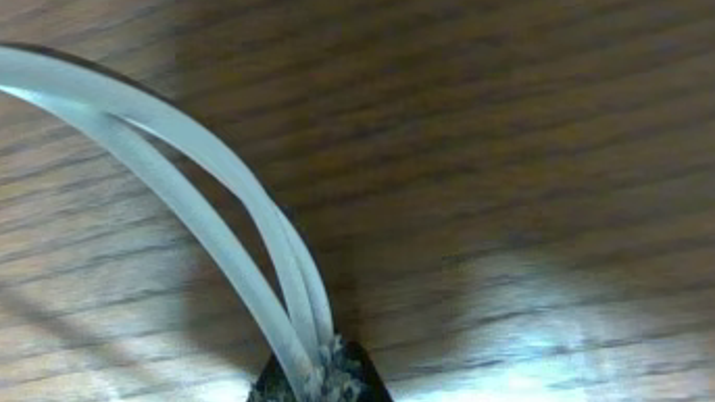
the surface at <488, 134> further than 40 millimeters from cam yes
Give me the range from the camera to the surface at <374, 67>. 8.3 centimeters
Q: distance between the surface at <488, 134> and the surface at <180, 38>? 4.0 centimeters
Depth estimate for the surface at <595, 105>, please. 8.2 centimeters
